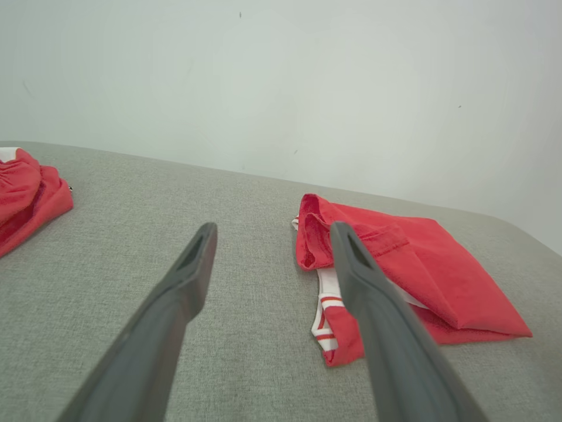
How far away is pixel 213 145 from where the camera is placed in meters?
0.640

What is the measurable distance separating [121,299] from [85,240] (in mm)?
74

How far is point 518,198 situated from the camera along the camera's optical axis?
872 millimetres

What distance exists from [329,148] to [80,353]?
2.043 ft

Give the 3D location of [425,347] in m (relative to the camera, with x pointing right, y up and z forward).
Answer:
(0.032, -0.030, 0.065)

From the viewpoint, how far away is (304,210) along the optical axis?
0.298 m

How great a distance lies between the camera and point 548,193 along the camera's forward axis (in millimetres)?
881

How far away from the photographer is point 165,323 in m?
0.065

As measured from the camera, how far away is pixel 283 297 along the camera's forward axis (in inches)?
9.28

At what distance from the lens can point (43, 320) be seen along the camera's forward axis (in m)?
0.170

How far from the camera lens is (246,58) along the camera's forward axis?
1.851 ft

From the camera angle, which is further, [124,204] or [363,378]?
[124,204]

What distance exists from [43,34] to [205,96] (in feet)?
1.022

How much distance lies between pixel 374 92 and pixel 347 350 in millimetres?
594

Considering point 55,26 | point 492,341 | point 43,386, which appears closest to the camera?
point 43,386

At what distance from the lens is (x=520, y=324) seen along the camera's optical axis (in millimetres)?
263

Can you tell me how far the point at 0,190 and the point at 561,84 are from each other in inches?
43.57

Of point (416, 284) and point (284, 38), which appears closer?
point (416, 284)

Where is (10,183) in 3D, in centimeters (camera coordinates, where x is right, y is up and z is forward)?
(-23.1, 2.3, 22.7)

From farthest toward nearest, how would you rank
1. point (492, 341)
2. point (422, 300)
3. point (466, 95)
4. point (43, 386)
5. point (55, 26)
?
point (466, 95) > point (55, 26) > point (492, 341) > point (422, 300) > point (43, 386)

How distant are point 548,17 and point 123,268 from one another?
0.971 m

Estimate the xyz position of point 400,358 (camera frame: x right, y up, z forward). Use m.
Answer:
(0.027, -0.033, 0.065)
